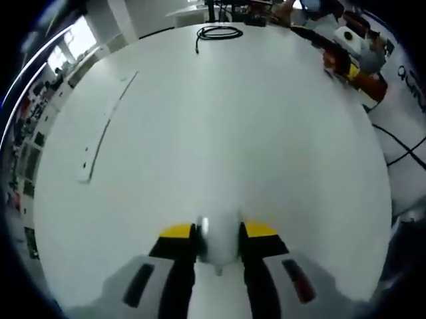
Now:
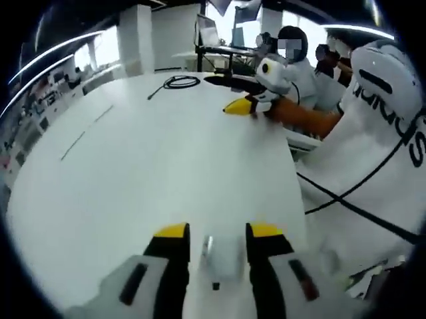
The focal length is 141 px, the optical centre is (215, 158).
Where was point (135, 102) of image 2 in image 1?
[175, 59]
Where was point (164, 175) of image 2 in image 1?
[318, 156]
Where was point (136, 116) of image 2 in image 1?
[201, 75]
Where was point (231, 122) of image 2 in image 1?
[323, 84]
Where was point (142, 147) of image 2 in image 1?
[264, 121]
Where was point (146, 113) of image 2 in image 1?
[214, 69]
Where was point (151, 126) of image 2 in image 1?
[246, 87]
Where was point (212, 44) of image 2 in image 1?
out of view
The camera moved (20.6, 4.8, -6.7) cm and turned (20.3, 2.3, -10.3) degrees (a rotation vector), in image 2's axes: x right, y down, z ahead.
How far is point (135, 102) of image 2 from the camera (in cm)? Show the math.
In image 1: (175, 59)
Lens distortion: too large to triangulate
Depth by eye ≈ 40.5 cm
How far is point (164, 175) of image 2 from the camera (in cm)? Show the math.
In image 1: (318, 156)
Lens distortion: too large to triangulate
Depth by eye ≈ 21.1 cm
